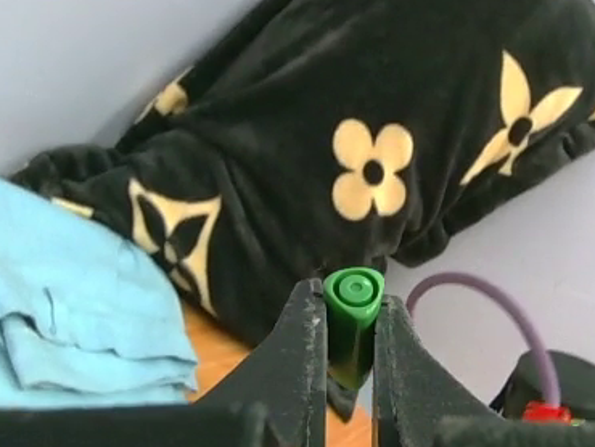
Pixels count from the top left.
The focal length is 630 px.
- depth at the green cap near x=352, y=290: 135mm
- depth at pixel x=177, y=213: 646mm
- depth at pixel x=328, y=307: 128mm
- depth at pixel x=237, y=256: 652mm
- depth at pixel x=116, y=185: 663mm
- depth at pixel x=587, y=267: 760mm
- measured distance the green cap near x=352, y=290 to pixel x=253, y=42: 592mm
